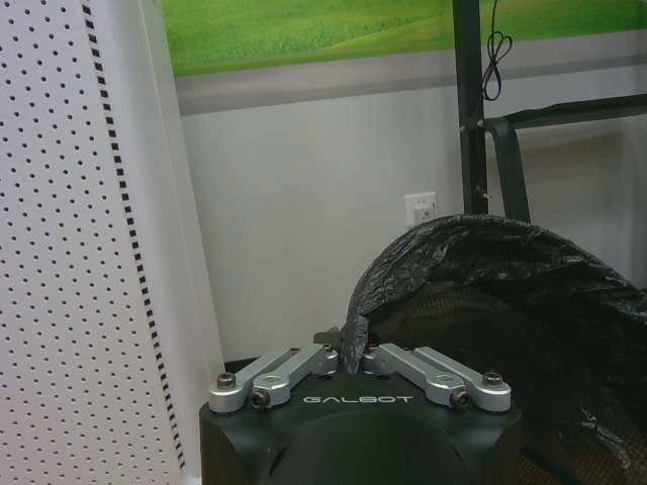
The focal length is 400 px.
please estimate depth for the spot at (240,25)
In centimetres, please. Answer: 91 centimetres
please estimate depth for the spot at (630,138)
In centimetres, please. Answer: 106 centimetres
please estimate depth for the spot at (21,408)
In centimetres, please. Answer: 47 centimetres
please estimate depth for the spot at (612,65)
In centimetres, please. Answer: 102 centimetres
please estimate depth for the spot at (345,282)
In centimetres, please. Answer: 105 centimetres
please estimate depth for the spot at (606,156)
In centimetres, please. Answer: 107 centimetres
